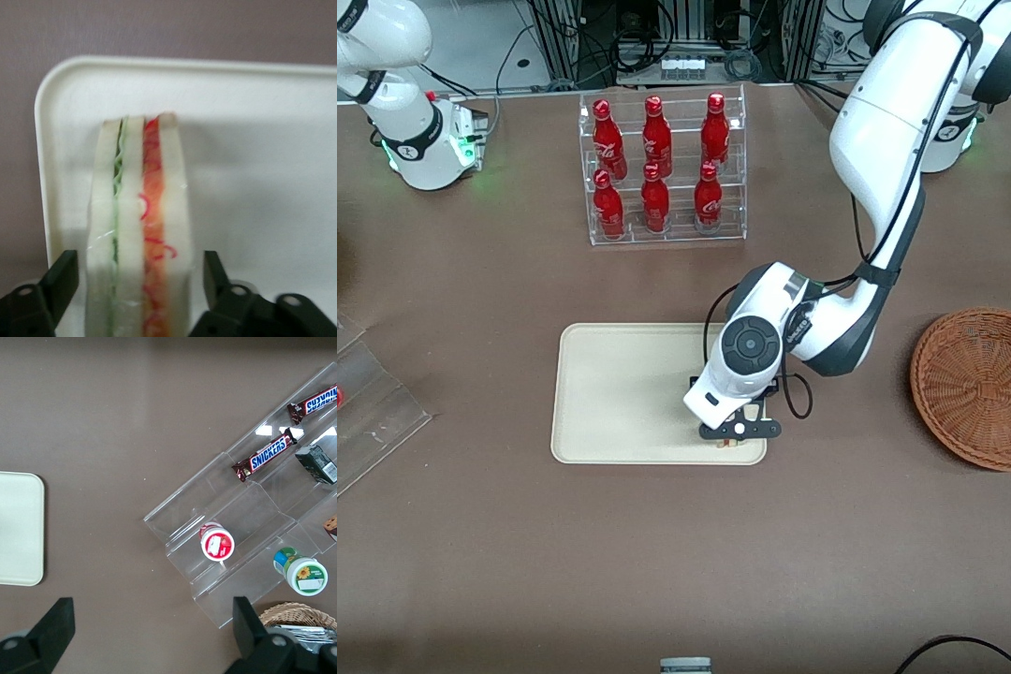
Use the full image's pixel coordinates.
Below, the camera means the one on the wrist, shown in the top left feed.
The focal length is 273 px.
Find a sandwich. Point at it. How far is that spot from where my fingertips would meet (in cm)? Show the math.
Where the fingertips would meet: pixel (142, 259), depth ≈ 16.3 cm
Sandwich: pixel (139, 231), depth ≈ 13.2 cm
Ahead = object depth - fingertip depth = 13.2 - 16.3 = -3.1 cm
Right of the fingertips ≈ 0.1 cm
Down from the fingertips ≈ -2.4 cm
Distance = sqrt(ahead^2 + right^2 + down^2) = sqrt((-3.1)^2 + 0.1^2 + (-2.4)^2) = 3.9 cm
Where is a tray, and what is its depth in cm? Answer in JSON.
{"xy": [272, 140], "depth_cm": 18.2}
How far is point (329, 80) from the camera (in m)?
0.173
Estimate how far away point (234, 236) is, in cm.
20.1
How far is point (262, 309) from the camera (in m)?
0.106
